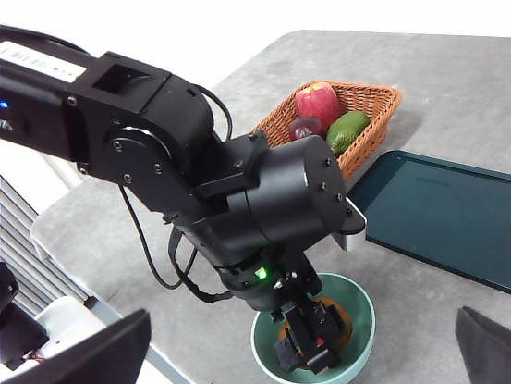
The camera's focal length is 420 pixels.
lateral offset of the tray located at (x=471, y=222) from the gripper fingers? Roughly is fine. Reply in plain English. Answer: 0.20 meters right.
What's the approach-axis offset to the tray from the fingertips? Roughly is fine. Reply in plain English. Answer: Approximately 0.35 meters.
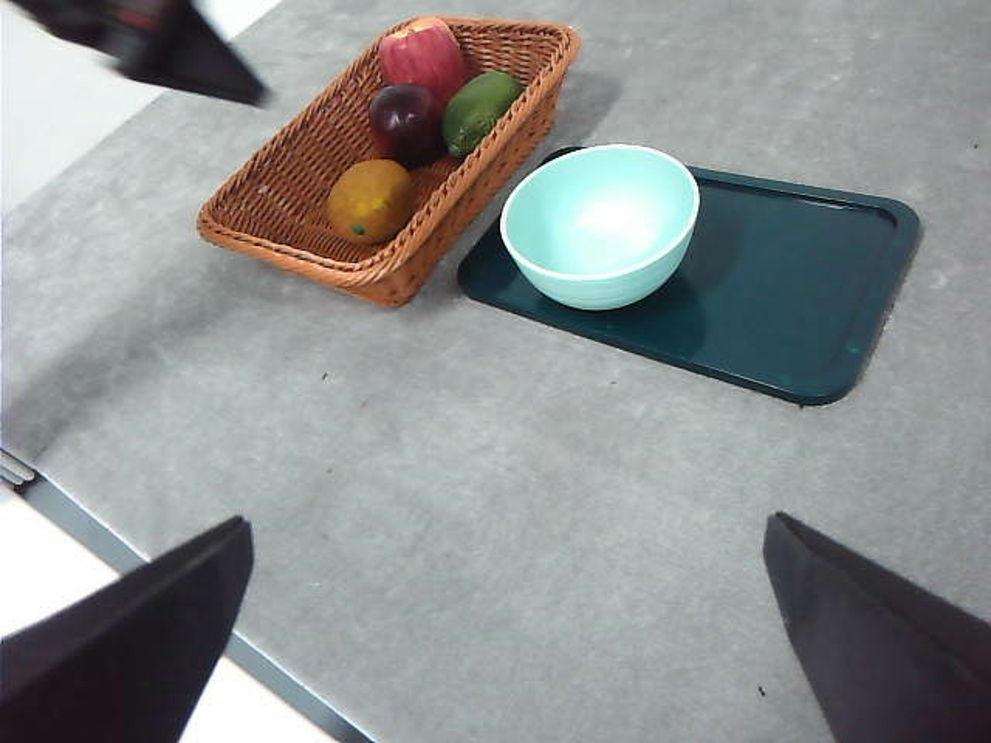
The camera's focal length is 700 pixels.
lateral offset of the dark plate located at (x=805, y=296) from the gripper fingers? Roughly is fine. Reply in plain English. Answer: 0.18 meters right.
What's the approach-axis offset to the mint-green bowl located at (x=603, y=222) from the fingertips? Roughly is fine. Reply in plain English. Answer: Approximately 0.37 meters.
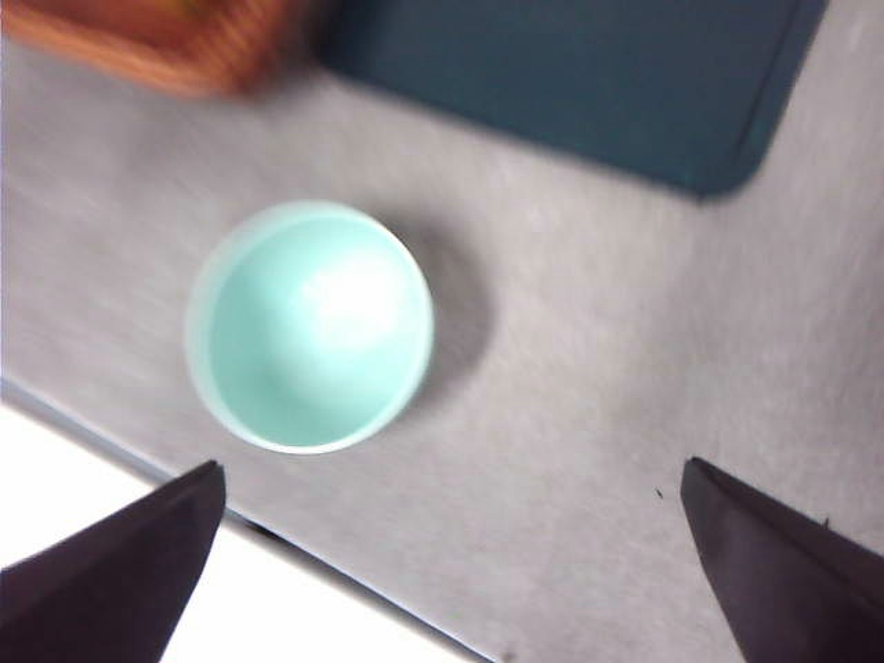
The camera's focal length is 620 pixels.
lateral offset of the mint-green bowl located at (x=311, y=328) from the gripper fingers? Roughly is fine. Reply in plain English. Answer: 0.08 meters left.
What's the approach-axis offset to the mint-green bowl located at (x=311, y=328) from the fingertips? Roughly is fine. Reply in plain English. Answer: Approximately 0.22 meters.
